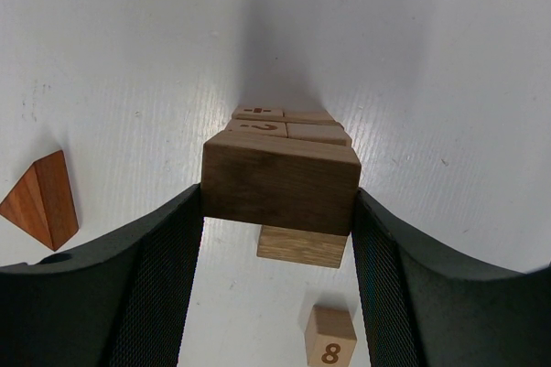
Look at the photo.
If this photo were printed on thin paper and held up to a light, would the reddish-brown triangular block at (37, 206) look to the left or right of the numbered cube at (330, 335) when seen from the front? Answer: left
For someone facing the lens head-on, which arm, left or right, would have to reach across their body to touch the reddish-brown triangular block at (37, 206)? Answer: left
Turn the image a quarter turn anticlockwise: which of the reddish-brown triangular block at (37, 206) or the numbered cube at (330, 335) is then nearer the right-hand edge? Answer: the numbered cube
Were the photo printed and hung upside down on a wall, which of the reddish-brown triangular block at (37, 206) or the numbered cube at (330, 335) would be seen nearer the ceiling? Answer: the numbered cube
